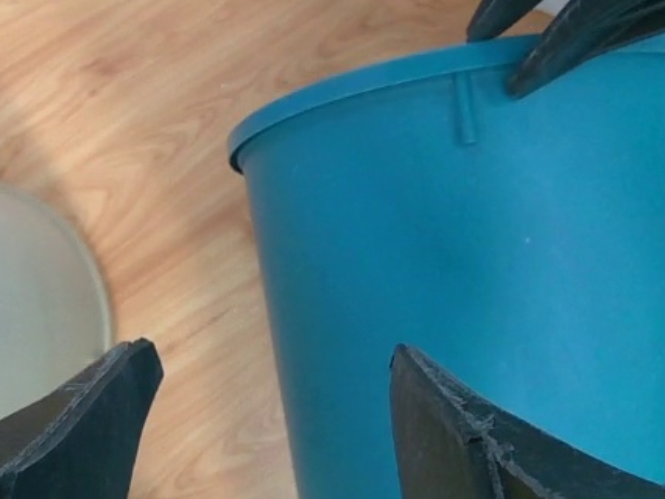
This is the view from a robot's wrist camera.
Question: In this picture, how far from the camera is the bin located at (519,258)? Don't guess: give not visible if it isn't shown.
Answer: 25.3 centimeters

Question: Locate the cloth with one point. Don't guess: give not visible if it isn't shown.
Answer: not visible

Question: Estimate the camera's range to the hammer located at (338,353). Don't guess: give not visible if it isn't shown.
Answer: not visible

